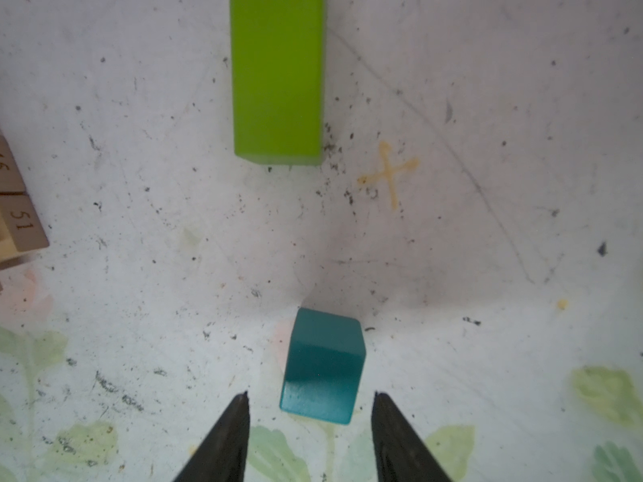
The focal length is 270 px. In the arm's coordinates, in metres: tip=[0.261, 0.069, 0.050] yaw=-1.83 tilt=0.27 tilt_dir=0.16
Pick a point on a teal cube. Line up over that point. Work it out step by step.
Teal cube: at (327, 352)
Where the gripper would land: (311, 384)
Gap right in the image ≈ 0.007 m
Gap up in the image ≈ 0.013 m
Image right, in the arm's axes = (cos(yaw), sin(yaw)) = (cos(-1.83), sin(-1.83)) = (-0.256, -0.967)
Image up, in the arm's axes = (-sin(yaw), cos(yaw)) = (0.967, -0.256)
Move = gap right * image right + gap up * image up = 0.007 * (-0.256, -0.967) + 0.013 * (0.967, -0.256) = (0.011, -0.010) m
New position = tip + move = (0.261, 0.069) + (0.011, -0.010) = (0.272, 0.059) m
Distance to move = sqrt(0.011^2 + (-0.010)^2) = 0.015 m
Lined up to begin with (within 0.02 m)? 0.015 < 0.02, so yes
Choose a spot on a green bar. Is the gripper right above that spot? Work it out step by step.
Green bar: at (276, 29)
Where the gripper would land: (311, 384)
Gap right in the image ≈ -0.011 m
Gap up in the image ≈ 0.114 m
Image right, in the arm's axes = (cos(yaw), sin(yaw)) = (cos(-1.83), sin(-1.83)) = (-0.256, -0.967)
Image up, in the arm's axes = (-sin(yaw), cos(yaw)) = (0.967, -0.256)
Move = gap right * image right + gap up * image up = -0.011 * (-0.256, -0.967) + 0.114 * (0.967, -0.256) = (0.113, -0.019) m
New position = tip + move = (0.261, 0.069) + (0.113, -0.019) = (0.374, 0.050) m
Distance to move = sqrt(0.113^2 + (-0.019)^2) = 0.115 m
Lined up (within 0.02 m)? 0.115 >= 0.02, so no
